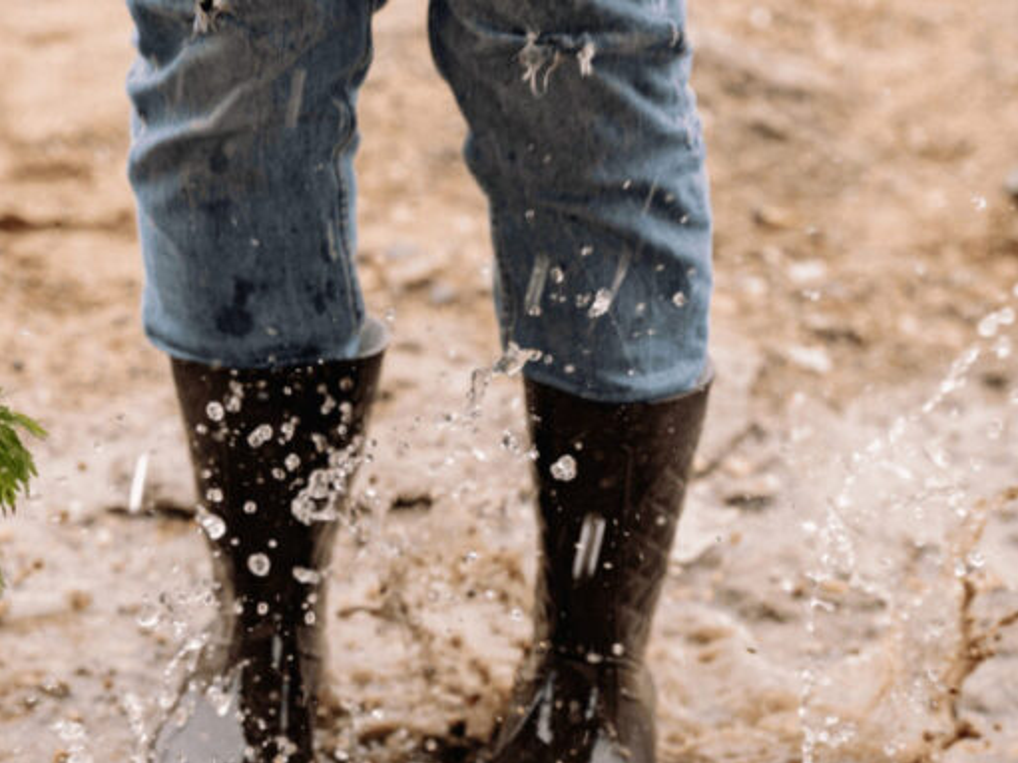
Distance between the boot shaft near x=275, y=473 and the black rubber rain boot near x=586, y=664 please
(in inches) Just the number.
9.3
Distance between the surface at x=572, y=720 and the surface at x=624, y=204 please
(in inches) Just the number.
13.6
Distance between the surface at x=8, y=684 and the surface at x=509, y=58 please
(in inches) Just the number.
25.3
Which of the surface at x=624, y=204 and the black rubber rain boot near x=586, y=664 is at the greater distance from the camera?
black rubber rain boot near x=586, y=664
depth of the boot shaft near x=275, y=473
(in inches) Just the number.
48.0
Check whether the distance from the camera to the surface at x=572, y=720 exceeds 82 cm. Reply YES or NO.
YES
